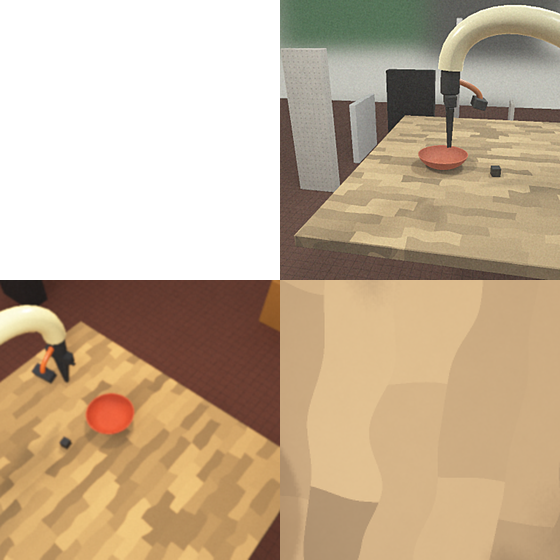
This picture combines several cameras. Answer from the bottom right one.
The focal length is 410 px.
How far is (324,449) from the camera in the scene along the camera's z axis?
219 mm

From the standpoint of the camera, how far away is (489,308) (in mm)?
213

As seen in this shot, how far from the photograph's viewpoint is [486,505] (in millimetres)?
233

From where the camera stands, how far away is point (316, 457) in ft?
0.719

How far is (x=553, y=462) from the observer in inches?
9.12

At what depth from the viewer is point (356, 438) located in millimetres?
219

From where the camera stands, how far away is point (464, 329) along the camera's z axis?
0.700 ft
